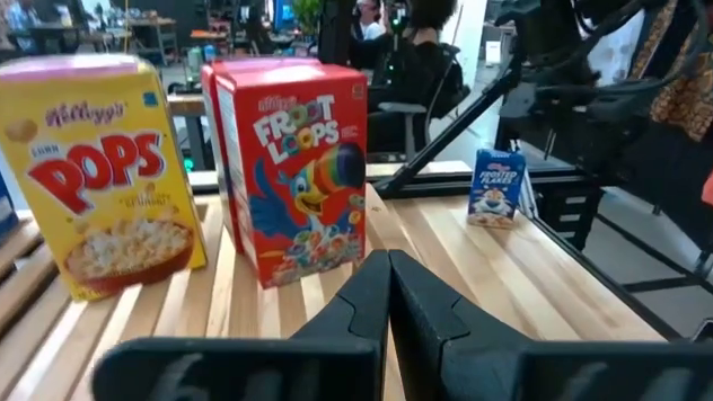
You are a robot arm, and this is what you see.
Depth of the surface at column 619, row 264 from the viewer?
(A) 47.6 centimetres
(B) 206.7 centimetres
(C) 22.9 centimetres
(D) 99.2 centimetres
(B)

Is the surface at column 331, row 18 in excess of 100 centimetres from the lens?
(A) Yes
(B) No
(B)

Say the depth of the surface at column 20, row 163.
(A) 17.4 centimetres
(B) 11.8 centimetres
(A)

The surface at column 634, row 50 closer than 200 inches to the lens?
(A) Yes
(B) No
(A)

